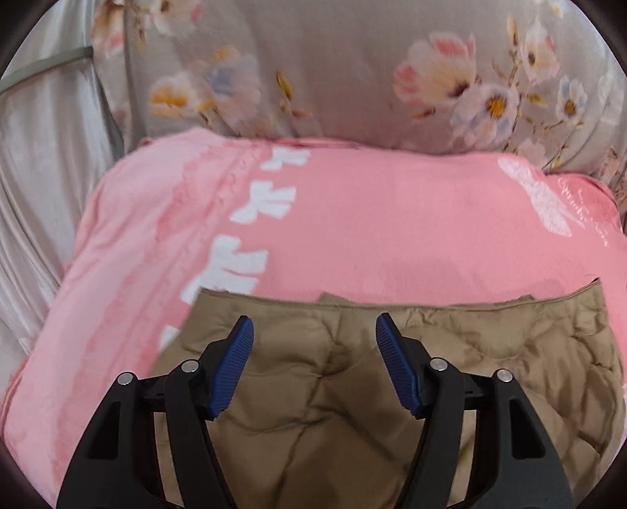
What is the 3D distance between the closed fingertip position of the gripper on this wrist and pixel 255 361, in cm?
7.6

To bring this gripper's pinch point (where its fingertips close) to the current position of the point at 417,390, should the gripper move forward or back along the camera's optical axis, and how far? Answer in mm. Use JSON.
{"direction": "back", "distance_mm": 66}

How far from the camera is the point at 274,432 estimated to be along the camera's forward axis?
13.5 cm

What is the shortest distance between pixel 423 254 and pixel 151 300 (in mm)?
354

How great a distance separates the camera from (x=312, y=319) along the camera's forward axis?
18.9cm

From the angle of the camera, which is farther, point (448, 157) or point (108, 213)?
point (448, 157)

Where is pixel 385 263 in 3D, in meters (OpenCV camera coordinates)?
(0.086, 0.012, 0.281)

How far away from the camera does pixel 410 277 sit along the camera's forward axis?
0.262 metres

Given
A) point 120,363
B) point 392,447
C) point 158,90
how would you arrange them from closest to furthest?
1. point 392,447
2. point 120,363
3. point 158,90

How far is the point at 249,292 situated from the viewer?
26.1cm

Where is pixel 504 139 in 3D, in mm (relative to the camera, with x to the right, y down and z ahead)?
(506, -303, 432)

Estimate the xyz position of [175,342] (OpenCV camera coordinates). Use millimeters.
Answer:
(-113, 73, 165)

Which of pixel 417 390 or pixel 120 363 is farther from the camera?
pixel 120 363

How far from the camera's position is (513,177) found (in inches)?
16.23

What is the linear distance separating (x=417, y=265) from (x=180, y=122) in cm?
59.6

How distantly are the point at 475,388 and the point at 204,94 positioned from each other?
0.624 m

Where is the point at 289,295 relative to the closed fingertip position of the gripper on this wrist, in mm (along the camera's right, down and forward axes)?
(-25, 10, 127)

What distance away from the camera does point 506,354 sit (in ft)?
0.499

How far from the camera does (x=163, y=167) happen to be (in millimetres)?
379

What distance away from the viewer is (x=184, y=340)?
6.59 inches

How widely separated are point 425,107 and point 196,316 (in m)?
0.524

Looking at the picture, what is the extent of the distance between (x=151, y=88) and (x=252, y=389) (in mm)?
625

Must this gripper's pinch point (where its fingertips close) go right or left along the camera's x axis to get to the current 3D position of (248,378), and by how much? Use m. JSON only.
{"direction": "left", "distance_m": 0.049}

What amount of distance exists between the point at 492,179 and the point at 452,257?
0.281m

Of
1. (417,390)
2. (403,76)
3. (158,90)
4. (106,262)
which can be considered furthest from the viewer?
(158,90)

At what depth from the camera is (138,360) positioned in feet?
0.630

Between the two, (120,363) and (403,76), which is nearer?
(120,363)
